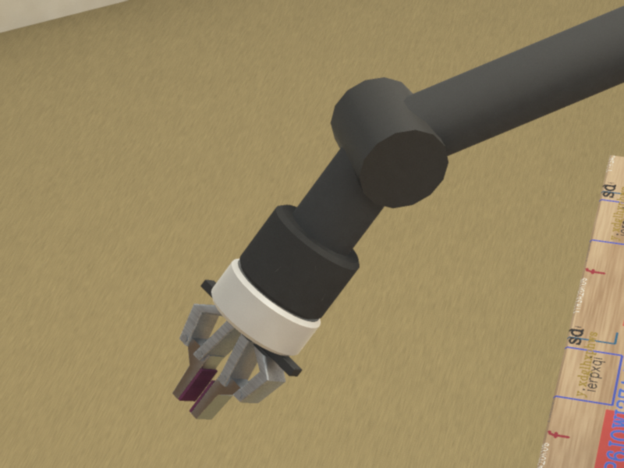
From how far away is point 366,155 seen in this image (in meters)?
1.14

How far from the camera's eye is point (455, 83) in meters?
1.16

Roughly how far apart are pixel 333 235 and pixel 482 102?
118 mm

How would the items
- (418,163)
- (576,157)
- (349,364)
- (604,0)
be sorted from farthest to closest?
(604,0) > (576,157) > (349,364) > (418,163)

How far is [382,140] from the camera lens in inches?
44.69

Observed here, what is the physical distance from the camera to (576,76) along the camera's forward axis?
3.787ft

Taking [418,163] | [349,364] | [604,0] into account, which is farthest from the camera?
[604,0]

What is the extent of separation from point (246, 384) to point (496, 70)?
24.2cm

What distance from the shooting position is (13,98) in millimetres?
3384

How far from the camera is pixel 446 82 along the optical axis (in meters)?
1.17

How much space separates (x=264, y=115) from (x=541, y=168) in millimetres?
481

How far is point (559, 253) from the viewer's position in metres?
3.02

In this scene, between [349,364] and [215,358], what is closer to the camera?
[215,358]

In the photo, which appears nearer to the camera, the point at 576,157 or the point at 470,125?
the point at 470,125

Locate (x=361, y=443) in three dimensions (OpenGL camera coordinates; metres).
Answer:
(0.068, -0.286, -2.683)

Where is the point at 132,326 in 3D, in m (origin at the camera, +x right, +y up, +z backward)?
(-0.263, -0.136, -2.888)

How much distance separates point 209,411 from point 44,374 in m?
1.62

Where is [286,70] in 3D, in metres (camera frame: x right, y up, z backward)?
(-0.044, 0.286, -3.449)

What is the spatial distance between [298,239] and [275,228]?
0.02 metres

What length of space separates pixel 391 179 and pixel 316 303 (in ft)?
0.29

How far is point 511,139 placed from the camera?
327.2 cm

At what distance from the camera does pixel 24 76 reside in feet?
11.29

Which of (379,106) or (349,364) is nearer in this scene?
(379,106)
